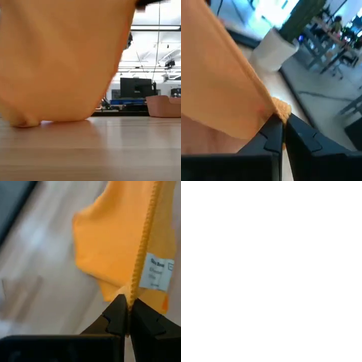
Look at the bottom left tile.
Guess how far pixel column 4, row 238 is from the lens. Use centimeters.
53.8 cm from the camera.

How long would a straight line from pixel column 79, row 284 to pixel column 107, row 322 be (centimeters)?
~32.1 cm

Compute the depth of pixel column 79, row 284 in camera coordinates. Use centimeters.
Somewhere near 38.6 cm.

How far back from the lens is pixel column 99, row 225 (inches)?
Looks like 15.5 in.

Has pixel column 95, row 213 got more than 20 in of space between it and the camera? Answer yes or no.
no

